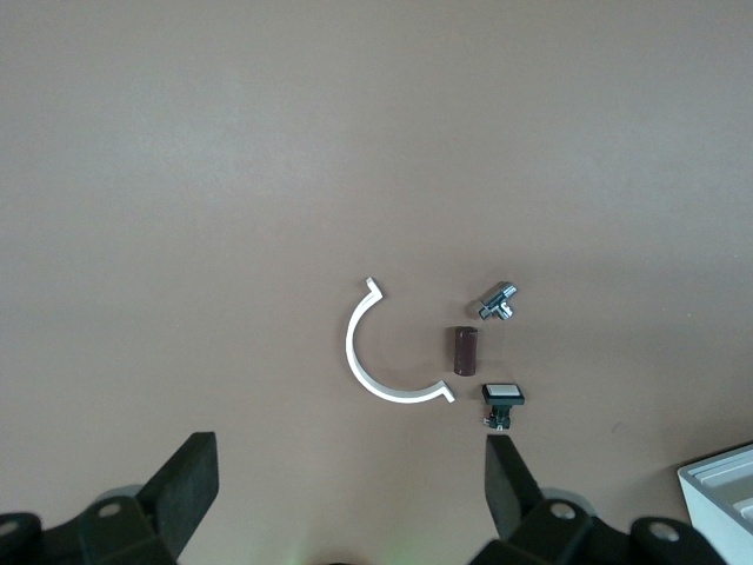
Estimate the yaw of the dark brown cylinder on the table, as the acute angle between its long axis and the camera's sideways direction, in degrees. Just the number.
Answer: 90
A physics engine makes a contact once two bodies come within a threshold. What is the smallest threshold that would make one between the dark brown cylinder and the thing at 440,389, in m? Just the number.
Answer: 0.021
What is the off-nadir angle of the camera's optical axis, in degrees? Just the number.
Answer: 10
